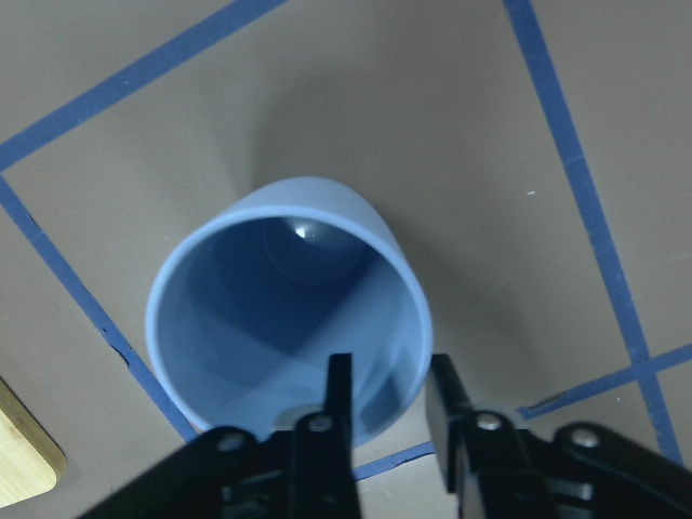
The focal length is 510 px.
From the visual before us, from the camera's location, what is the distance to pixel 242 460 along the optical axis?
10.1cm

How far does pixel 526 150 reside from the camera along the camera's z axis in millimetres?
221

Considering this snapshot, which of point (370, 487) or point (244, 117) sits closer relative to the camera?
point (244, 117)

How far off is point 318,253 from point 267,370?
0.070 metres

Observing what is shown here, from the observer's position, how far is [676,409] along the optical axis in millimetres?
273

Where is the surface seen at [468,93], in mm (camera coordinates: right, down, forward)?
(48, -69, 212)

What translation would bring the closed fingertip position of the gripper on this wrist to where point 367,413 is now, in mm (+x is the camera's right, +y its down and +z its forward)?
(-8, 10, -3)

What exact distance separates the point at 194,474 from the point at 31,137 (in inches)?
7.62

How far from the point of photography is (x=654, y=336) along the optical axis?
256 millimetres

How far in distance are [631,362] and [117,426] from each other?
11.04 inches

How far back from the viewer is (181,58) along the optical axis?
0.209m

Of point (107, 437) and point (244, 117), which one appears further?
point (107, 437)

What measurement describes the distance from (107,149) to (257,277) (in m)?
0.088

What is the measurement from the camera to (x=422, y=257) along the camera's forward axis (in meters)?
0.241

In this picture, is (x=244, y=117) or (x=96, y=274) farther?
(x=96, y=274)

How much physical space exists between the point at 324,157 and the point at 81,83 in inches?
4.20

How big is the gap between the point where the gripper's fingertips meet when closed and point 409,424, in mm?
133

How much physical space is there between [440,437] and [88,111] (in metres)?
0.195

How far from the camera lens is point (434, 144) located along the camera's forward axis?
221mm

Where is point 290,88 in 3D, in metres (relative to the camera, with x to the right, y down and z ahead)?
(-0.027, -0.071, 0.212)

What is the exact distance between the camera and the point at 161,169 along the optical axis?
22.6 centimetres

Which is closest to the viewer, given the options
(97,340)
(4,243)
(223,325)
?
(223,325)

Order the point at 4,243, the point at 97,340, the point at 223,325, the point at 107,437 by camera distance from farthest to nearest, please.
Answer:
the point at 107,437, the point at 97,340, the point at 4,243, the point at 223,325

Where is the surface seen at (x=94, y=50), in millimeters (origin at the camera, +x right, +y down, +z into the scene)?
(-107, -85, 208)

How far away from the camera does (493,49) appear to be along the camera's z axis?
20.5 cm

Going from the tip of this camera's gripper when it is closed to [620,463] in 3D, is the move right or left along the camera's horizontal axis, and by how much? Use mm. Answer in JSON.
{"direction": "right", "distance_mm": 39}

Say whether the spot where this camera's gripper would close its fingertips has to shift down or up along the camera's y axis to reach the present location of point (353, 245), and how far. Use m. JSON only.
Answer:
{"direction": "up", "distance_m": 0.044}
